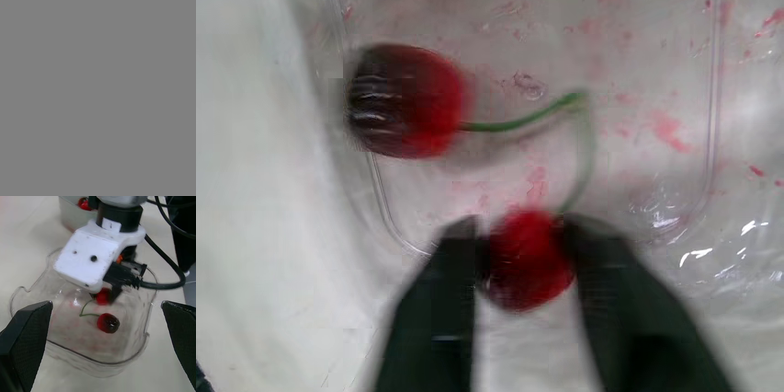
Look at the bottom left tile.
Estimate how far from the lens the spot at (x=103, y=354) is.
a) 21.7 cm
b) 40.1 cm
a
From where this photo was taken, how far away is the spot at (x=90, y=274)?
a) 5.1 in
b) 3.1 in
a
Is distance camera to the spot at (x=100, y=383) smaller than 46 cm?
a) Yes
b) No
a
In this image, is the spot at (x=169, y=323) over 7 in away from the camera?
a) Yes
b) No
b
